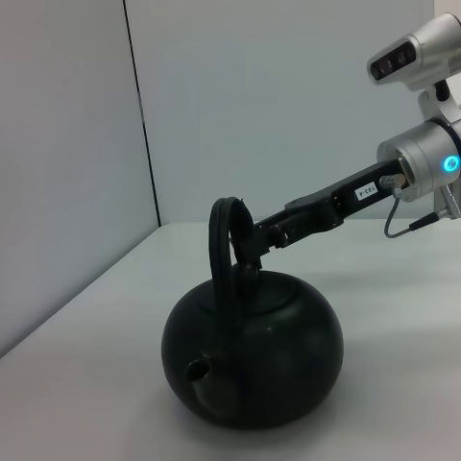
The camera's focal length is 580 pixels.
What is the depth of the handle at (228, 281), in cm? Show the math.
Actual size ≈ 9.8 cm
Edge pixels: (226, 339), (232, 197)
Size in the image = √((232 - 226)² + (339 - 197)²) = 142 px
Distance = focal length × actual size / size in the image = 580 × 9.8 / 142 = 40.0 cm
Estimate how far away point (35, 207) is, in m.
0.640
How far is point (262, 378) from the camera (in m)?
0.379
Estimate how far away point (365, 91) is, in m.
0.775
